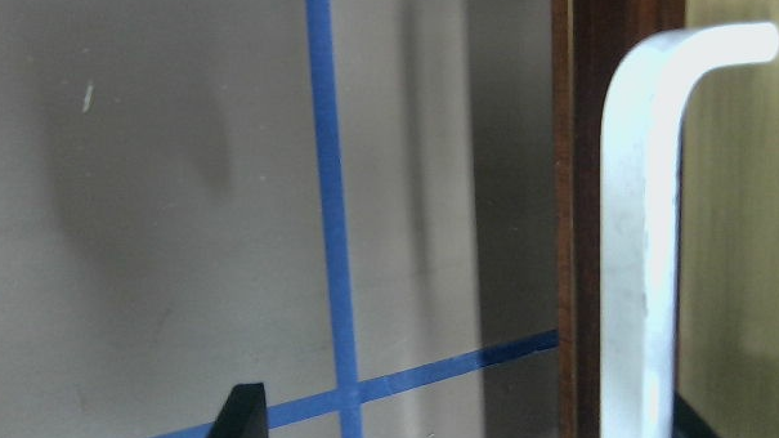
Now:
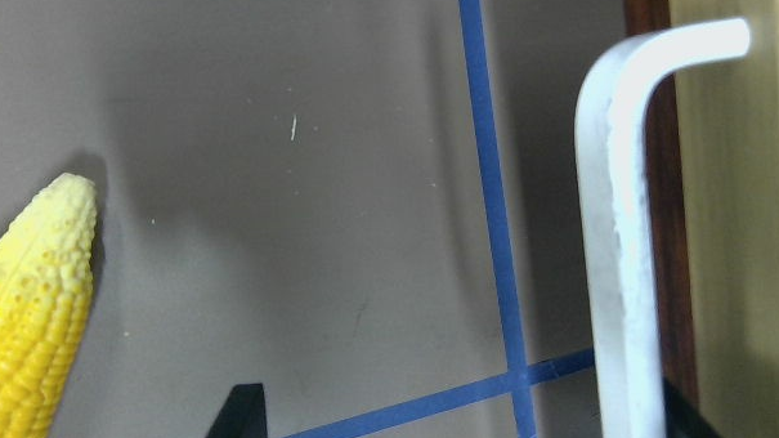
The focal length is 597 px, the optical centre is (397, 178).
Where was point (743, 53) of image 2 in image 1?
moved
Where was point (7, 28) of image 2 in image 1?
out of view
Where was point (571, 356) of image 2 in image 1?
[407, 372]
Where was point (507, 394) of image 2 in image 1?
[335, 413]
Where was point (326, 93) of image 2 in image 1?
[134, 60]
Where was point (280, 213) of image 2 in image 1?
[65, 197]
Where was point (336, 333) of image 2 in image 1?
[131, 341]
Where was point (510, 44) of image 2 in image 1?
[360, 29]
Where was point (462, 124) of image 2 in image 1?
[300, 112]
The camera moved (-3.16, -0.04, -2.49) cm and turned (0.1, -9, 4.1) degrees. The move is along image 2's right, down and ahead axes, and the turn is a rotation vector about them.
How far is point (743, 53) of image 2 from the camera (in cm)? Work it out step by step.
Match in image 1: it moved, so can't triangulate
Depth by eye ≈ 13.1 cm
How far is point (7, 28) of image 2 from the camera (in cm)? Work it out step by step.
Match in image 1: out of view, so can't triangulate
Depth by eye ≈ 21.1 cm
